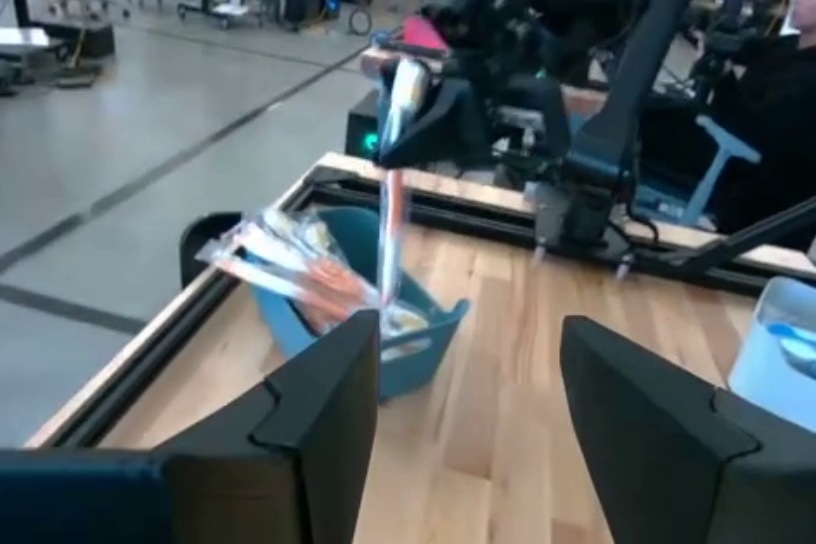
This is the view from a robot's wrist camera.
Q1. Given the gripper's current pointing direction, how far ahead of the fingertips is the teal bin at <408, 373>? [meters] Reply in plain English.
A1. Around 0.300 metres forward.

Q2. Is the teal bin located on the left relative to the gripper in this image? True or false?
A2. true

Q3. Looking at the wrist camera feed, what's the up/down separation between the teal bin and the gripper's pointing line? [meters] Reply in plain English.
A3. Around 0.195 metres down, I think.

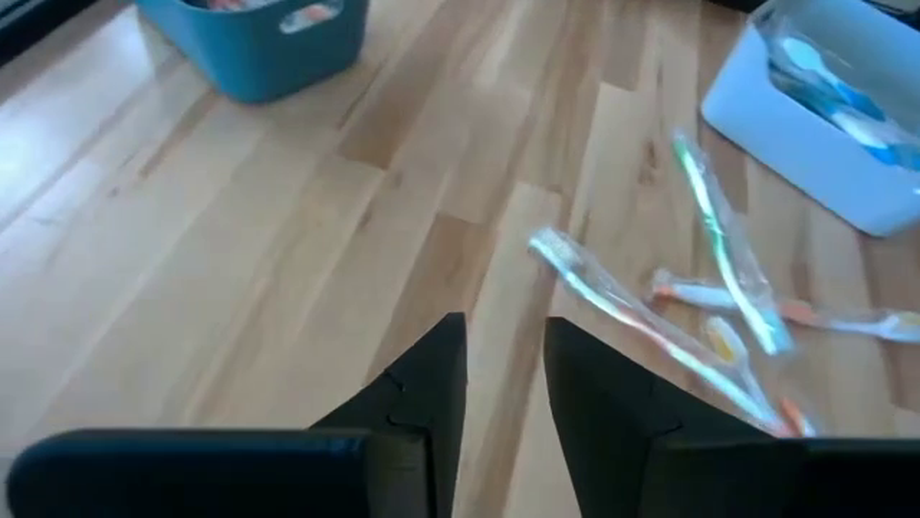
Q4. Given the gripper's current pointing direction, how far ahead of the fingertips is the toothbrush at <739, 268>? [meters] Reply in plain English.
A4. Around 0.197 metres forward.

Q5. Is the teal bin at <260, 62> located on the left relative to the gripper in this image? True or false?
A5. true

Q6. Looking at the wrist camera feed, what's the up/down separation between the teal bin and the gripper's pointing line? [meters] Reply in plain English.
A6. Around 0.075 metres up, I think.

